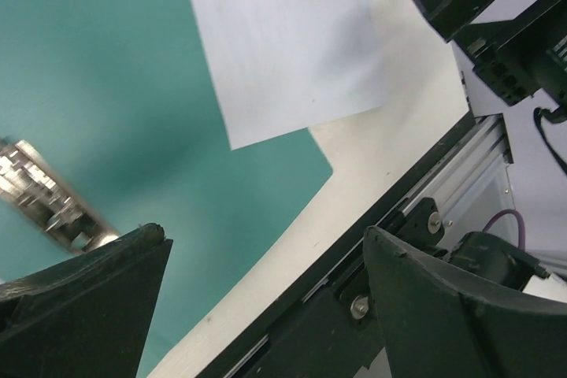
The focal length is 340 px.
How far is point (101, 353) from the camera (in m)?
0.094
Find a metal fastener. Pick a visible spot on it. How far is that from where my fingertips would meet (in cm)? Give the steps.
Where the fingertips would meet: at (262, 232), depth ≈ 14.9 cm
Metal fastener: at (37, 189), depth ≈ 23.6 cm
Forward = object depth − fingertip depth = 23.6 − 14.9 = 8.7 cm
Right of the fingertips ≈ -16.0 cm
Down from the fingertips ≈ -2.0 cm
Distance = √(forward² + right² + down²) = √(8.7² + (-16.0)² + (-2.0)²) = 18.3 cm
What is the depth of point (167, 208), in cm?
28.5
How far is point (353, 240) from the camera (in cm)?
40.6
